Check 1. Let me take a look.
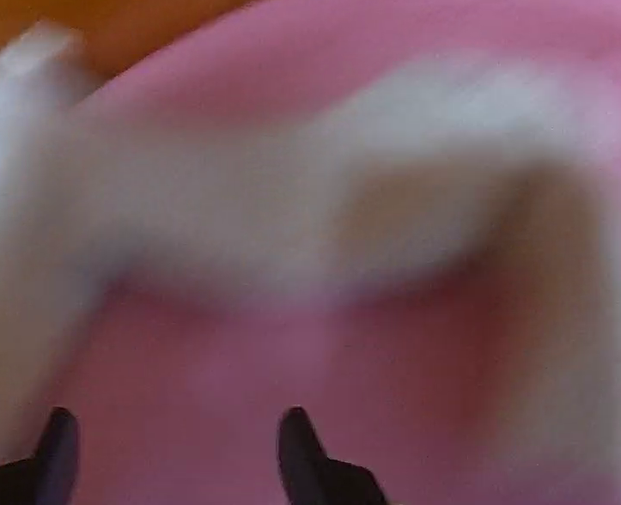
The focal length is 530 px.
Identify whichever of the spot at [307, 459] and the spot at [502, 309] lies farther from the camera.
The spot at [502, 309].
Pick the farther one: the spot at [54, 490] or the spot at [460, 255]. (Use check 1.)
The spot at [460, 255].
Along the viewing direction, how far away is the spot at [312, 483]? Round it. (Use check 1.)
0.09 metres.
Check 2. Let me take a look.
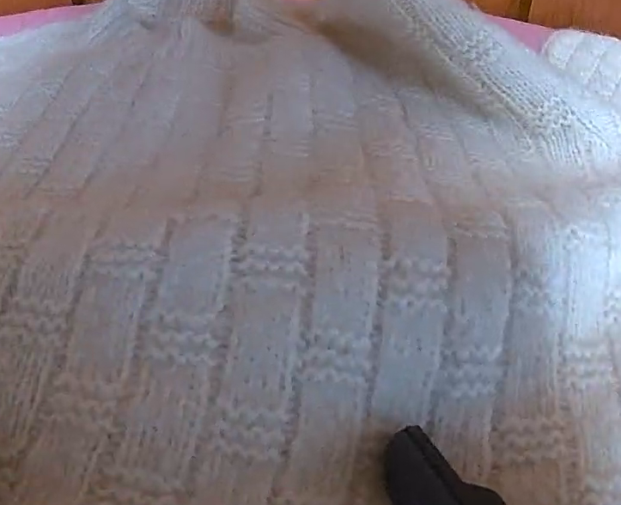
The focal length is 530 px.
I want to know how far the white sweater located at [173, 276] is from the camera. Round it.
0.12 metres.
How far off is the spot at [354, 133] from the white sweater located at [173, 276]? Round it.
0.09 metres.
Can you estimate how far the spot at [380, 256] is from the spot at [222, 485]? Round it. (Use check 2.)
0.06 metres.
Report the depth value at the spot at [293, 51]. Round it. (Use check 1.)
0.32 metres.
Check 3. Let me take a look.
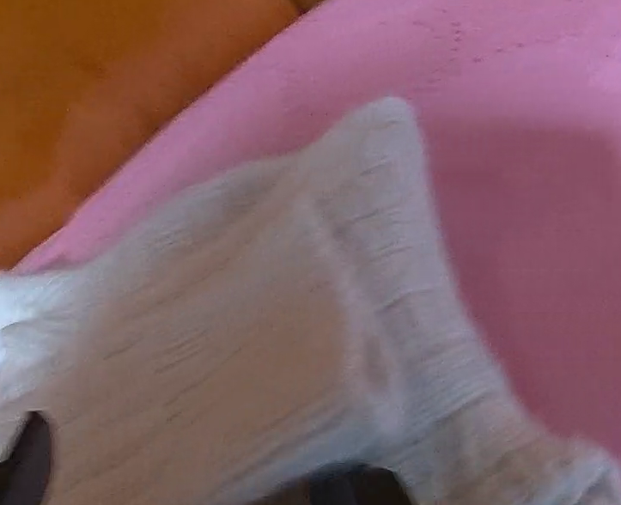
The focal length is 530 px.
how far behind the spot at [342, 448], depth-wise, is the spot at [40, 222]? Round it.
0.24 metres.
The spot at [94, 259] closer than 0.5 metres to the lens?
Yes.
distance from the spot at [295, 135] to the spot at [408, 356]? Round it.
0.17 metres.
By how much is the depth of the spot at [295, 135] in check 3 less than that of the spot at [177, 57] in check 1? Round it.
0.10 metres.
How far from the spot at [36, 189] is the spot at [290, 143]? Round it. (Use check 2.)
0.08 metres.
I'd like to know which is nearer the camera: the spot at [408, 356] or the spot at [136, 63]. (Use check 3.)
The spot at [408, 356].
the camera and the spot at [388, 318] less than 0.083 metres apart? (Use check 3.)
No.
